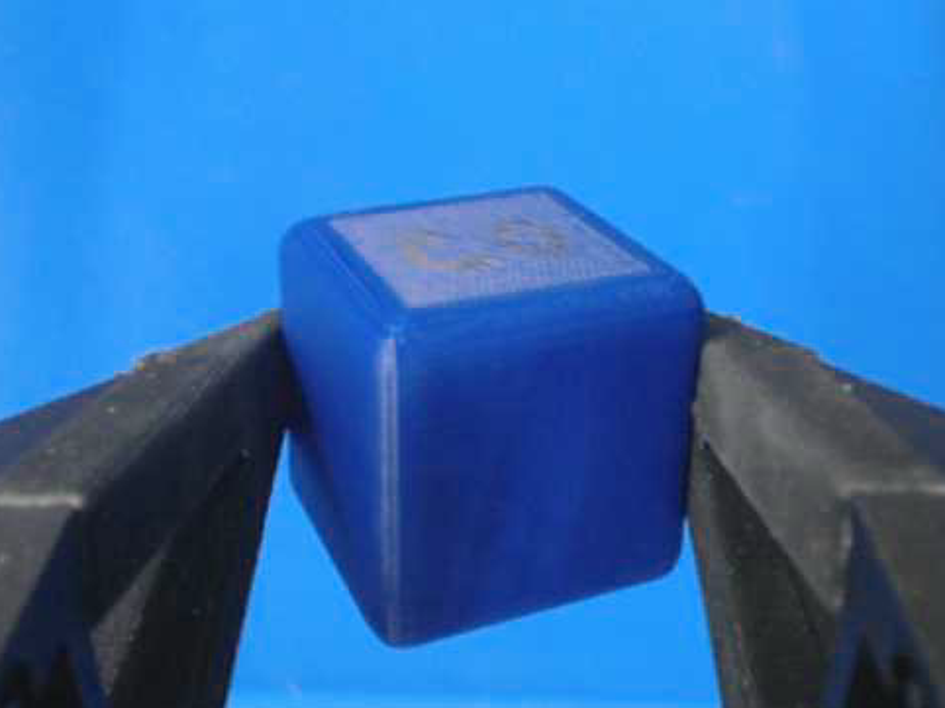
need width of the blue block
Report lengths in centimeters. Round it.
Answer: about 5 centimetres
